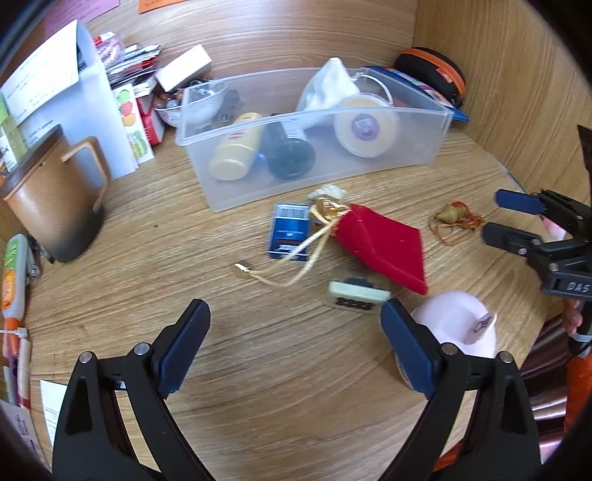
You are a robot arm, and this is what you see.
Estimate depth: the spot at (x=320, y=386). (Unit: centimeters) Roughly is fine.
From where the picture was taken, the spot at (x=320, y=386) is about 11 centimeters away.
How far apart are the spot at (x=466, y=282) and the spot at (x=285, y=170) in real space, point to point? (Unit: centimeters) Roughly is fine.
The vector from the spot at (x=466, y=282) to the spot at (x=285, y=170) has a length of 17 centimeters.
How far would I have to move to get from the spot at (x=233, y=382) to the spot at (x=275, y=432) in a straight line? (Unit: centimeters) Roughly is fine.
The distance from the spot at (x=233, y=382) to the spot at (x=275, y=432) is 4 centimeters.
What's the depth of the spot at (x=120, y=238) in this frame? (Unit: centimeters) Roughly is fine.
The camera sees the spot at (x=120, y=238) at a depth of 16 centimeters.
